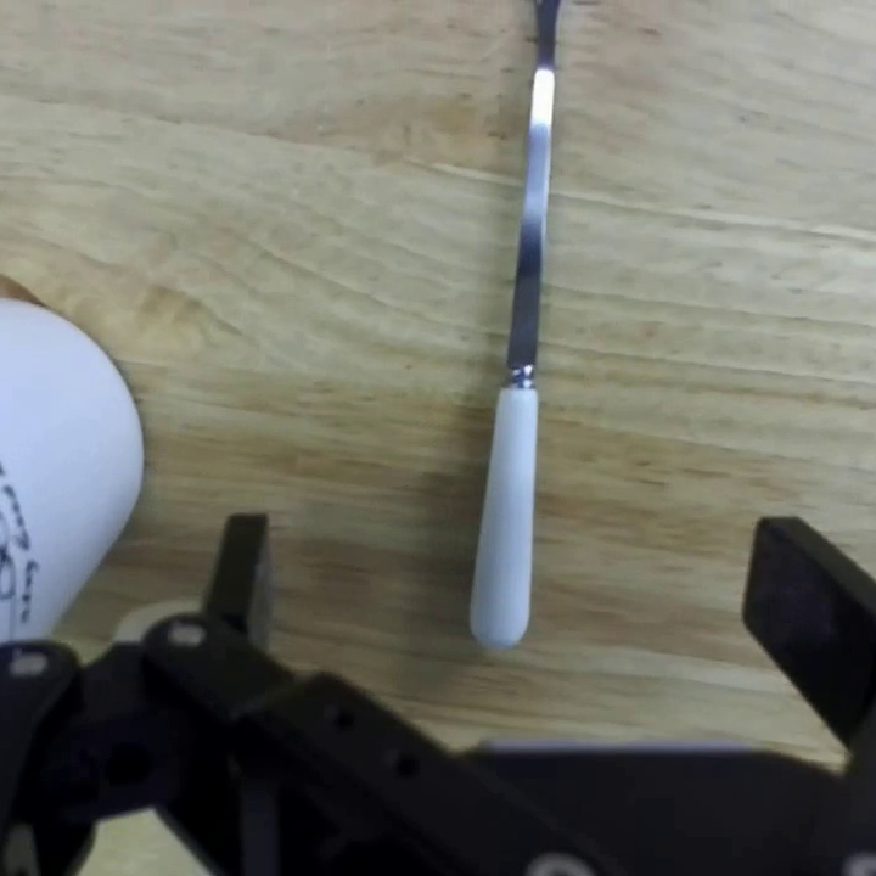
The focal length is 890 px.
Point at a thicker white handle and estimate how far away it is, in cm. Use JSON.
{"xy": [503, 570], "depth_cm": 19.8}
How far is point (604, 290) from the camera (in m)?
0.194
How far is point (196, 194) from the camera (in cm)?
19.3
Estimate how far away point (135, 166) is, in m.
0.193
